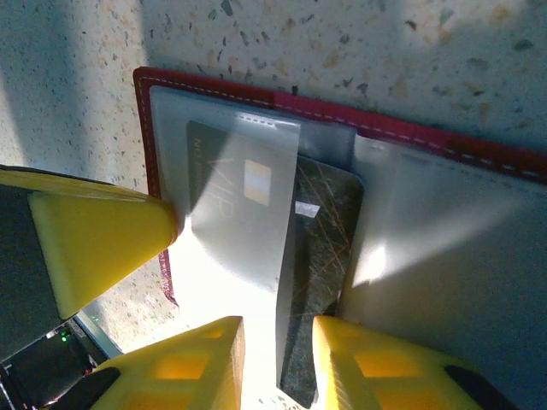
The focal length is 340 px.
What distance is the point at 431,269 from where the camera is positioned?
0.069m

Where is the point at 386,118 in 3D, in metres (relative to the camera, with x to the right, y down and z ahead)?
(0.022, -0.018, 0.066)

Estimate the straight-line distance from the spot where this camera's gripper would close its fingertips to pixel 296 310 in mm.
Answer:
10

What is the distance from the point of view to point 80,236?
0.091m

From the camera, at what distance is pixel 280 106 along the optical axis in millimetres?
81

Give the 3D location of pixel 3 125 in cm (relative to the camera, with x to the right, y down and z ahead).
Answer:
(-23.8, -7.3, 29.1)

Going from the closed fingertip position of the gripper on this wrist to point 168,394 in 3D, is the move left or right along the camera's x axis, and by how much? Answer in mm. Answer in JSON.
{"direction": "left", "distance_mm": 20}

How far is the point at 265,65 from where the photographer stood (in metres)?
0.083

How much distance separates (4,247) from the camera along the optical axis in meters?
0.084

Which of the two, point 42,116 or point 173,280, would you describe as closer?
point 173,280

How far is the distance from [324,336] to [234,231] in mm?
42

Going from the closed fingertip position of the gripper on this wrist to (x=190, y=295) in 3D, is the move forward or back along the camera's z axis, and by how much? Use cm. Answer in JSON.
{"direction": "forward", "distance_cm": 4.7}

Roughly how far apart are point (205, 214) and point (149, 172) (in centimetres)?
3.5

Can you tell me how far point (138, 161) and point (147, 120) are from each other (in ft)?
0.115

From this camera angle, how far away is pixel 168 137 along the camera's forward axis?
0.107m

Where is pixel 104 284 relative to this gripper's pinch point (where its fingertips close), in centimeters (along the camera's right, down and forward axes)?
(-5.1, -1.2, 0.3)

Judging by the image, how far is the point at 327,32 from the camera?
7.0 centimetres

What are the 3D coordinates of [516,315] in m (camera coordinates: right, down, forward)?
(0.046, 0.020, 0.062)

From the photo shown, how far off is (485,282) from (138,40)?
125 mm

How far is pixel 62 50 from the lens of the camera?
15.8 cm

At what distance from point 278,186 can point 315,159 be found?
14mm

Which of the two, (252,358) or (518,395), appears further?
(252,358)

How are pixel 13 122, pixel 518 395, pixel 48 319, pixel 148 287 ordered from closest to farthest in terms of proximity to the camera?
1. pixel 518 395
2. pixel 48 319
3. pixel 148 287
4. pixel 13 122

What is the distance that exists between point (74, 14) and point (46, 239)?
10.6cm

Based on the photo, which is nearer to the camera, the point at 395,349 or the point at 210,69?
the point at 395,349

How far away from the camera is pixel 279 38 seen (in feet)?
0.255

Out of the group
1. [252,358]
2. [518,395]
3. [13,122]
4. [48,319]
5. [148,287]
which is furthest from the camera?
[13,122]
